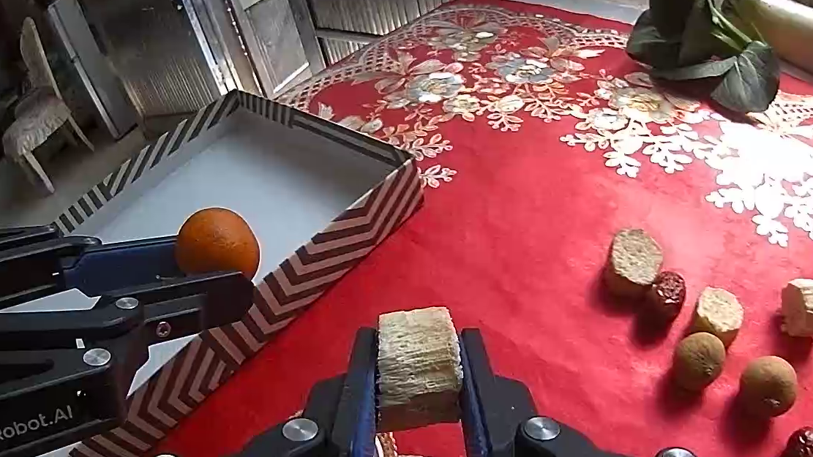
The range from the camera to the orange at (x=216, y=239) is 15 cm.
For the tan chunk at (x=419, y=361), the width is 2 cm.
